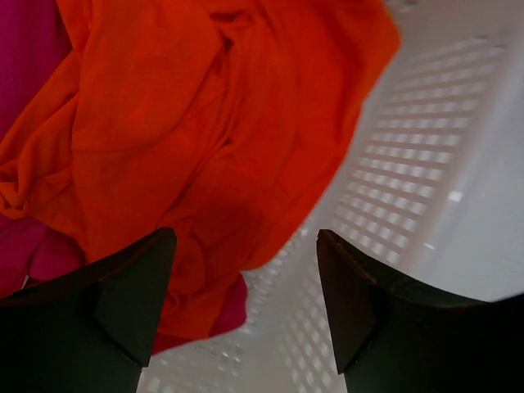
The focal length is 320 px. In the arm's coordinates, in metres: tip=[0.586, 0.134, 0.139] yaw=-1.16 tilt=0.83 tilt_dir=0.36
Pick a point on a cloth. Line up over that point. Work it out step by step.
Cloth: at (199, 118)
Spot straight below the gripper: (243, 215)
Offset right in the image ≈ -0.029 m
Offset up in the image ≈ 0.066 m
Image right, in the arm's axes = (cos(yaw), sin(yaw)) = (cos(-1.16), sin(-1.16)) = (0.399, -0.917)
Image up, in the arm's axes = (-sin(yaw), cos(yaw)) = (0.917, 0.399)
Move = offset right × image right + offset up × image up = -0.029 × (0.399, -0.917) + 0.066 × (0.917, 0.399) = (0.049, 0.053) m
Target = tip + move = (0.586, 0.134) + (0.049, 0.053) = (0.635, 0.187) m
Length of the move = √(0.049² + 0.053²) = 0.072 m
Lined up to begin with (within 0.02 m)? 0.072 ≥ 0.02, so no
